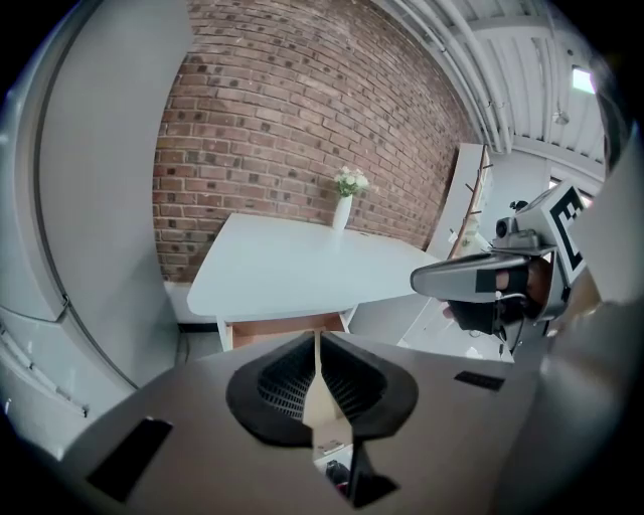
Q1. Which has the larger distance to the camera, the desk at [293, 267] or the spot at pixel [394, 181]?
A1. spot at pixel [394, 181]

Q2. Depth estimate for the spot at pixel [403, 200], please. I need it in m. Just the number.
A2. 1.081

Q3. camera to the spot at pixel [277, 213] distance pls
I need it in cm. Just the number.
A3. 72.8

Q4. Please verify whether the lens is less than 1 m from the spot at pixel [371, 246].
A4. Yes.

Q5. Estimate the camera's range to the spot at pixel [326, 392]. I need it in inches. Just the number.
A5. 12.3

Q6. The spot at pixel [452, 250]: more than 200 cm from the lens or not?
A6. No.

